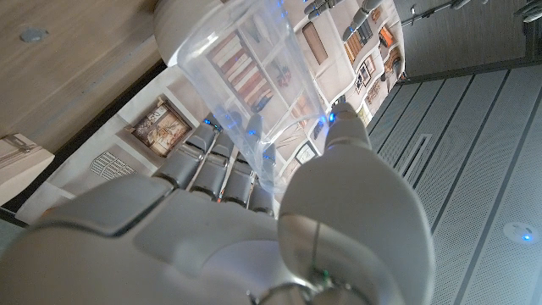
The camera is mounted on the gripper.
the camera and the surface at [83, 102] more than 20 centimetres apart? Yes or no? yes
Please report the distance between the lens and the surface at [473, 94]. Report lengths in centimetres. Somewhere near 160.2 centimetres.
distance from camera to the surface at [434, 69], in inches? Roughly 75.2 inches.
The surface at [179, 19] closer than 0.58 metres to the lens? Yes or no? yes
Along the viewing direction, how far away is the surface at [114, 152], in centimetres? Around 55.1 centimetres.
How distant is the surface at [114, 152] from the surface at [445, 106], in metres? Best guess: 2.387 metres.
